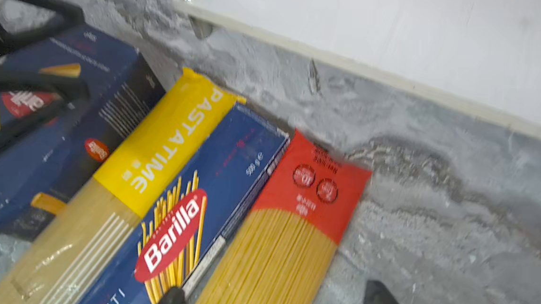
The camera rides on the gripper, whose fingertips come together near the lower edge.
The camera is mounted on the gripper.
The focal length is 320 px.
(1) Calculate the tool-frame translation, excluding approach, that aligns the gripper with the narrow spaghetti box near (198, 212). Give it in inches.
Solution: Shift 2.3 inches left and 4.0 inches down.
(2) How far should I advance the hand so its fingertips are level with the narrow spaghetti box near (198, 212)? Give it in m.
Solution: Around 0.152 meters to go.
